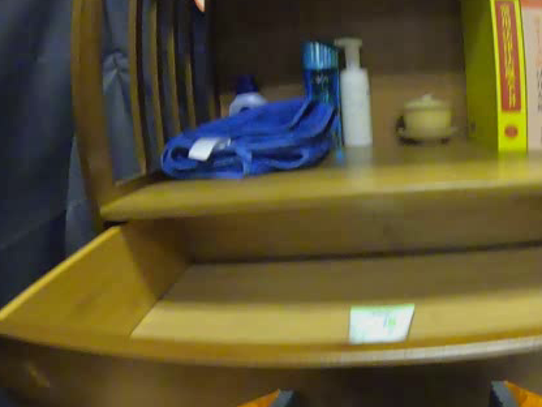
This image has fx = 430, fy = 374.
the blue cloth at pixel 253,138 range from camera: 46.8 centimetres
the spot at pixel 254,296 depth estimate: 44.5 centimetres
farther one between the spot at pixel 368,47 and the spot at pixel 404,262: the spot at pixel 368,47
